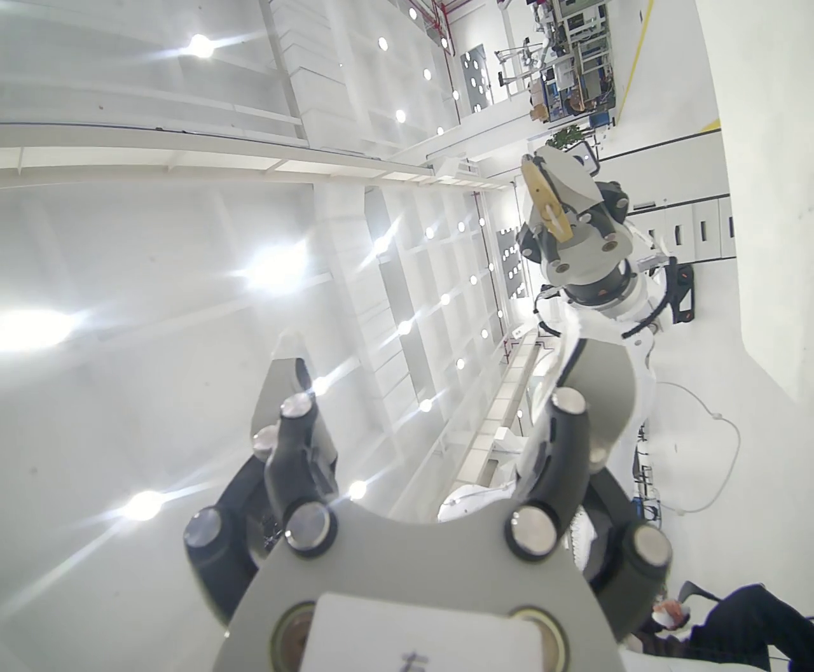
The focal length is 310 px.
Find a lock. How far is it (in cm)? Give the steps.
Location: (541, 190)
Edges: (522, 159), (567, 240)
Size in the image = √((567 − 522)² + (240 − 159)²) = 93 px
Actual size ≈ 6.5 cm
Distance = focal length × actual size ÷ size in the image = 310 × 6.5 ÷ 93 = 21.7 cm
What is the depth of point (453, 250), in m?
6.299
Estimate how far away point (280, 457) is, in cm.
7.5
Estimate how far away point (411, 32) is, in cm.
551.8
